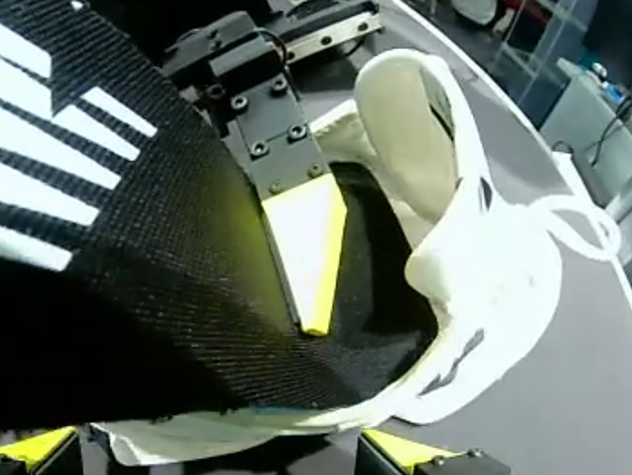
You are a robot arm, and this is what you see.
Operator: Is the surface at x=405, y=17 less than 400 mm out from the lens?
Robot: nope
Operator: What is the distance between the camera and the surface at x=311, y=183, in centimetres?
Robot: I'd say 10.4 cm.
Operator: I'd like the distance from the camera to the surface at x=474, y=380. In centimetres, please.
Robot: About 19.7 cm from the camera.
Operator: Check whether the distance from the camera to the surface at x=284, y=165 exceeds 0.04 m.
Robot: yep
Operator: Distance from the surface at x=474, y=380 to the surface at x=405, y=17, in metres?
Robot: Around 0.583 m, point to point.
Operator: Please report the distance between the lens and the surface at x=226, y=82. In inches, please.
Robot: That's 4.7 in.
